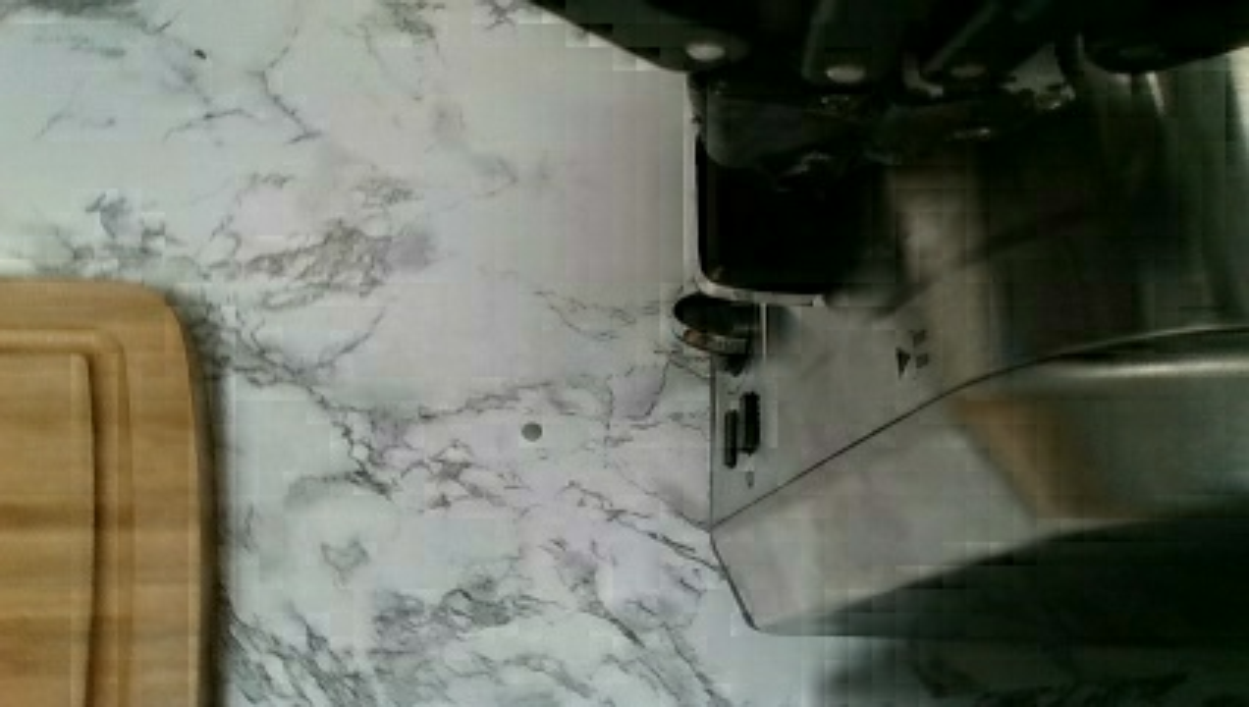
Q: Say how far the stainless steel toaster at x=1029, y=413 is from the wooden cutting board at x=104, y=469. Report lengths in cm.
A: 22.7 cm
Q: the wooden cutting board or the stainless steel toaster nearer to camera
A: The stainless steel toaster
